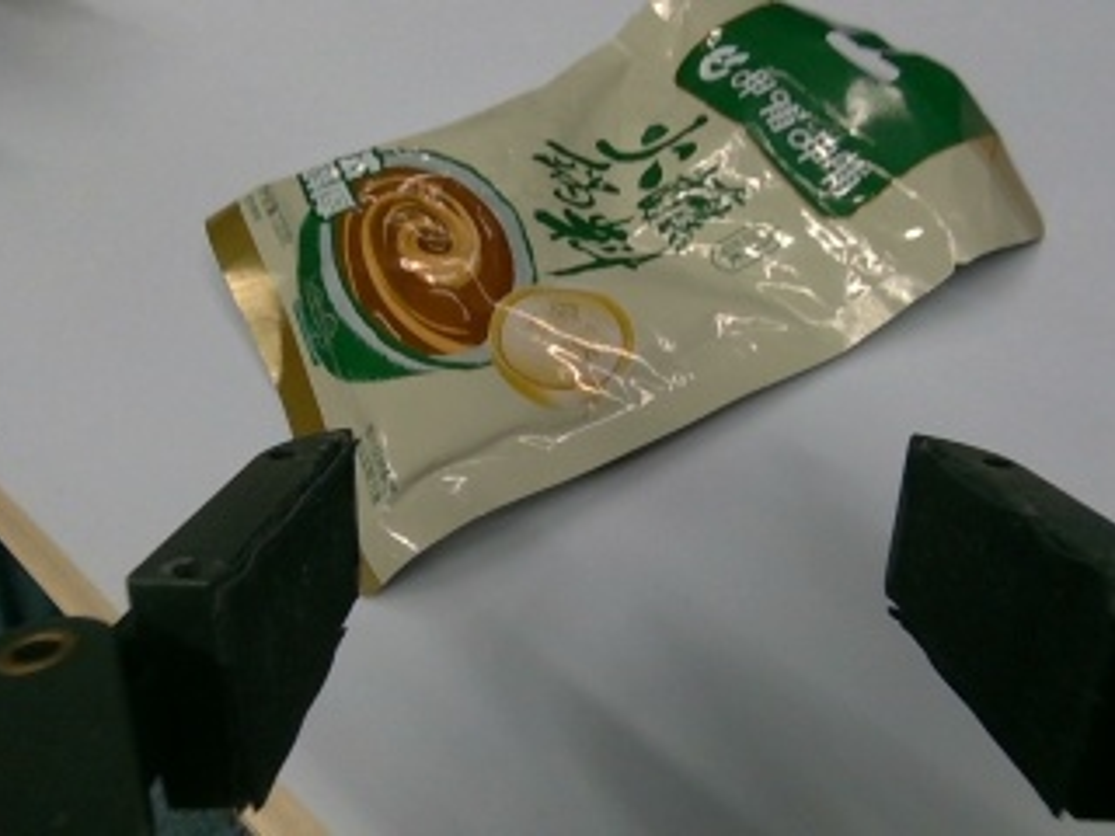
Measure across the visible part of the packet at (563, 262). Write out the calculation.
Real span ~ 16.9 cm
Edges: (288, 400), (946, 72)
Span in the image = sqrt((946 - 288)**2 + (400 - 72)**2) = 735 px
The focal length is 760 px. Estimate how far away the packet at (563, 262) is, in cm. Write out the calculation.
Depth = focal length * real span / span in the image = 760 * 16.9 / 735 = 17.5 cm
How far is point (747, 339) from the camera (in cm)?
16.2
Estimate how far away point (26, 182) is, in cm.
24.2
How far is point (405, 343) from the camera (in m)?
0.158
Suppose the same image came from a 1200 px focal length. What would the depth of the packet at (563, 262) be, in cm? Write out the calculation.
Depth = focal length * real span / span in the image = 1200 * 16.9 / 735 = 27.6 cm
